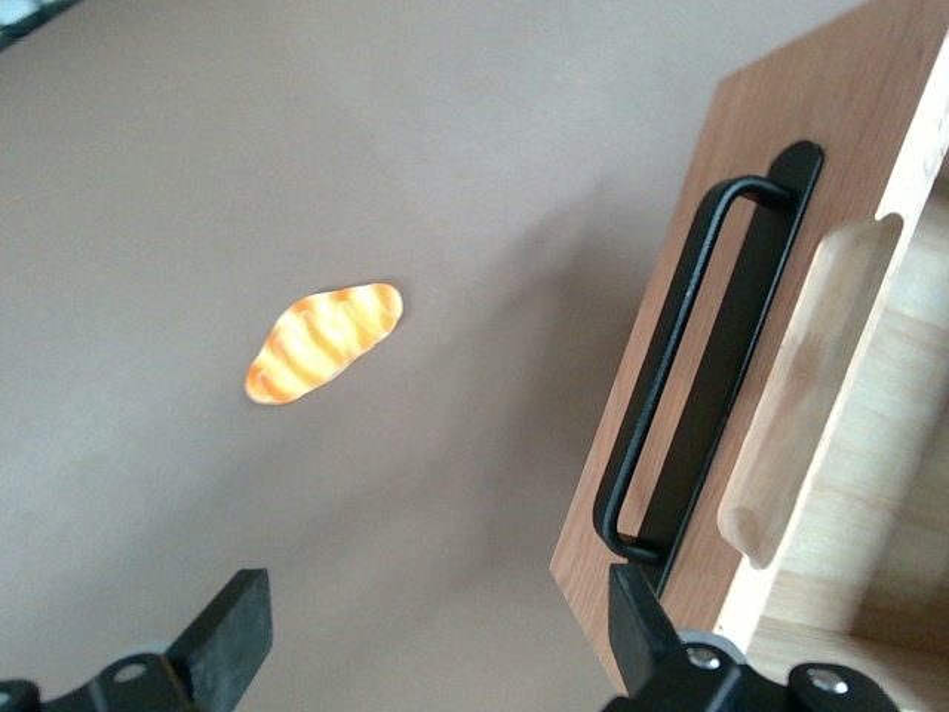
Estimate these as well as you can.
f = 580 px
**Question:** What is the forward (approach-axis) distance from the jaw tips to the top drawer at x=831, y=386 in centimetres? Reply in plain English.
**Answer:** Roughly 4.7 cm ahead of the tips.

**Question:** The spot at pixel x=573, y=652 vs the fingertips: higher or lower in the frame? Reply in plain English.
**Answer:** In the frame, the spot at pixel x=573, y=652 appears lower than the fingertips.

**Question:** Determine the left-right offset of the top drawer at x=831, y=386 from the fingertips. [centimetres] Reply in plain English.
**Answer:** Roughly 13.8 cm to the right for the top drawer at x=831, y=386.

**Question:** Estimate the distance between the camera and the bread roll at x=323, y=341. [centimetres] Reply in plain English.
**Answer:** That's 45.0 cm.

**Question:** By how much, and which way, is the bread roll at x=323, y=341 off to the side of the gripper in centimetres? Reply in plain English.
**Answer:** Maybe 10.7 cm to the left.

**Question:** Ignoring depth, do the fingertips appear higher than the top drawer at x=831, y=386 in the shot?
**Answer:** No.

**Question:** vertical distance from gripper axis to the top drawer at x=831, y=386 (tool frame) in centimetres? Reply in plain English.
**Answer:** You need 3.7 cm up.

